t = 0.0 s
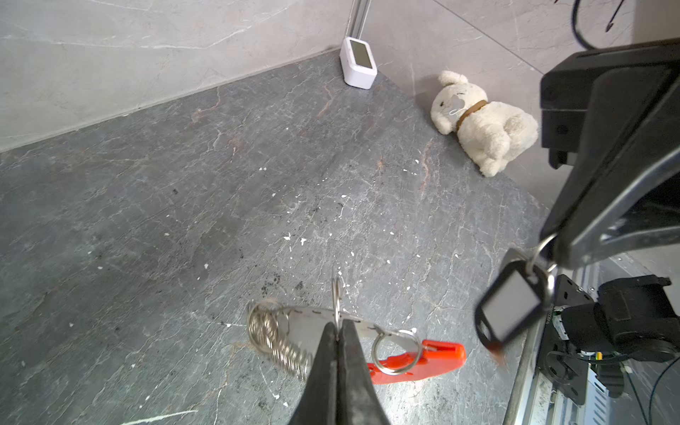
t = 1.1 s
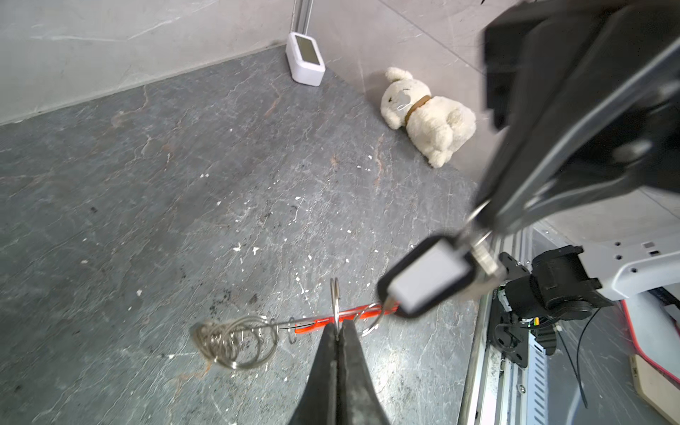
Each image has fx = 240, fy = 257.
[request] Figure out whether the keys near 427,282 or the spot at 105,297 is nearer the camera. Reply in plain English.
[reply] The keys near 427,282 are nearer.
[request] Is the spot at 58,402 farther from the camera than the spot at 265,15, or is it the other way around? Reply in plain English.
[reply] My answer is the spot at 265,15.
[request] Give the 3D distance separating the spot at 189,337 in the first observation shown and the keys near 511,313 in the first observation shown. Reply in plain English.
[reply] That's roughly 31.9 cm.
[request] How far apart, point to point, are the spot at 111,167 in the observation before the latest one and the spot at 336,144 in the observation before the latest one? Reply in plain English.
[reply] Best guess: 36.6 cm.
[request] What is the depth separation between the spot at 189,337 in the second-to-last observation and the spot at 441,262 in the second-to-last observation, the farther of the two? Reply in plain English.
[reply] 14.1 cm behind.
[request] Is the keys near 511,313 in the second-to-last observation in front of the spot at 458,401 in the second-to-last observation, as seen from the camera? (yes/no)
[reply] yes
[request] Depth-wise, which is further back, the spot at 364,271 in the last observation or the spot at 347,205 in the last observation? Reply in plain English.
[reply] The spot at 347,205 in the last observation is further away.
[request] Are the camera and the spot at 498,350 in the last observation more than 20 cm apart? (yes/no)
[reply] yes
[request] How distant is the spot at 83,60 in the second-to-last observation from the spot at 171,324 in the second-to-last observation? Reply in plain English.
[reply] They're about 37.1 cm apart.
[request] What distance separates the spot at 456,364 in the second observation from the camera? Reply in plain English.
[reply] Around 35.6 cm.
